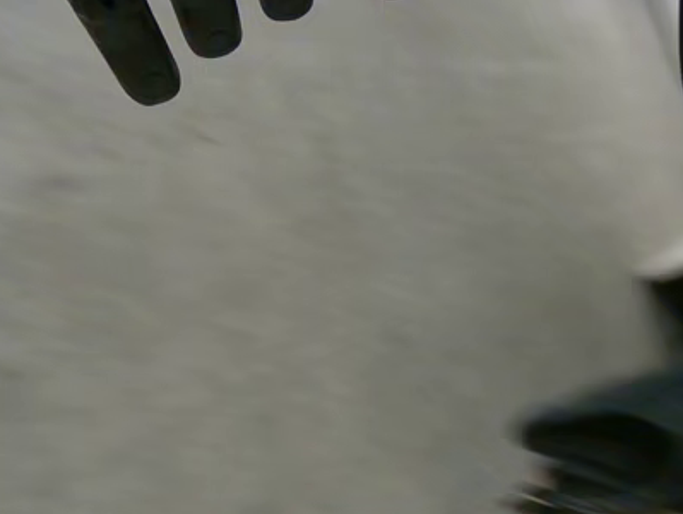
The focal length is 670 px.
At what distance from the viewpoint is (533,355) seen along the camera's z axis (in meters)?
1.206

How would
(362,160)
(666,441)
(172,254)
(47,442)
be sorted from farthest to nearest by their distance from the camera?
(362,160)
(172,254)
(47,442)
(666,441)

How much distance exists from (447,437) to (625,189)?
3.470 ft

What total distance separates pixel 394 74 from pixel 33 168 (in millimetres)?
654

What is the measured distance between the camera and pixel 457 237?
1.149 meters

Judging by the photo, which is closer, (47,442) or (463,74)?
(47,442)

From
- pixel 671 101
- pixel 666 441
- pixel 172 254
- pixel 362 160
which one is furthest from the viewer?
pixel 671 101

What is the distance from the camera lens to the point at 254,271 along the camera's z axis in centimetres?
84.4

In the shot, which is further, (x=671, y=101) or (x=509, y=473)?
(x=671, y=101)

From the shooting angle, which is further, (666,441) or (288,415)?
(288,415)

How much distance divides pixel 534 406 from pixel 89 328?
777 mm

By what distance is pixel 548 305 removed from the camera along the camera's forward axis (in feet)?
4.236

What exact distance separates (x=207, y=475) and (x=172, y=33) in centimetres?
53.1

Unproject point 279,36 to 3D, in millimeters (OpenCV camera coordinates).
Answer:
(-88, -321, 993)

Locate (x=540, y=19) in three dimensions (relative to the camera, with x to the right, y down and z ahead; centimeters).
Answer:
(50.7, -60.6, 166.5)

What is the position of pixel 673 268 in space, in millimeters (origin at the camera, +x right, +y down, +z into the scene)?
(822, 28, 1586)

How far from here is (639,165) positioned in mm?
1850

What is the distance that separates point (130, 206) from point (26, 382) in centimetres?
21.5

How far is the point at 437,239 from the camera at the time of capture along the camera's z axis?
3.641ft

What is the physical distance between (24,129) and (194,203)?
191mm

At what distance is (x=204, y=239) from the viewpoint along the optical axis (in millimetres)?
808

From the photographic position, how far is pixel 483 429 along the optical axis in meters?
1.048

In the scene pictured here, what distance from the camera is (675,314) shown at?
1.731 metres
